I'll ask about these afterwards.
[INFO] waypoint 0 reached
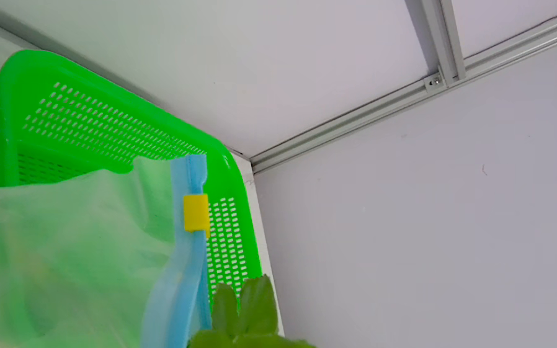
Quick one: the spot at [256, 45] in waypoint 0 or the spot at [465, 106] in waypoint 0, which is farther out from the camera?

the spot at [465, 106] in waypoint 0

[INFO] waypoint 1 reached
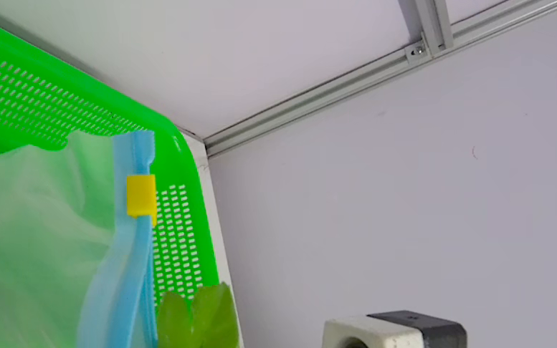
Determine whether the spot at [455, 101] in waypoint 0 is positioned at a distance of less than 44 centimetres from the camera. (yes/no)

no

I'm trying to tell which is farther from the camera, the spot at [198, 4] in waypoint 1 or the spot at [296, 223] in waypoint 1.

the spot at [296, 223] in waypoint 1

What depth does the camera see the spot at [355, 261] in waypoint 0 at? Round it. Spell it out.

eighty-five centimetres

